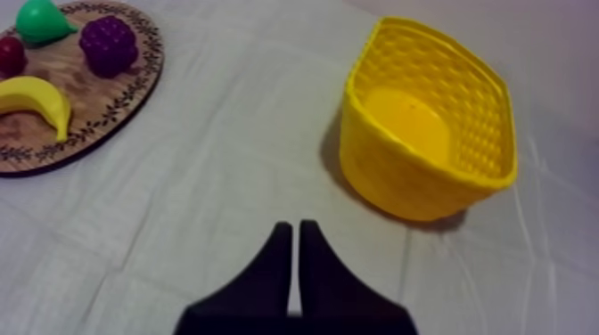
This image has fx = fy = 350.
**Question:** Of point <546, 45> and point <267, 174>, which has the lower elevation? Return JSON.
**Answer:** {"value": "point <267, 174>"}

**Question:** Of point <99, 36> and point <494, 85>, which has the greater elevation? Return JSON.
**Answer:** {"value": "point <494, 85>"}

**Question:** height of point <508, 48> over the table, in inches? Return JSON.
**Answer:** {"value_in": 2.4}

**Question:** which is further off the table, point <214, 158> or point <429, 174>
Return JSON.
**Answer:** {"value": "point <429, 174>"}

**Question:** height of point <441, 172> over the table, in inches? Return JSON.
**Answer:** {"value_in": 3.9}

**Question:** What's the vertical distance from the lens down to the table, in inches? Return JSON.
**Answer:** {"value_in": 10.9}

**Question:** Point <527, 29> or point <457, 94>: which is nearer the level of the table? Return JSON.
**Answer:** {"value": "point <457, 94>"}

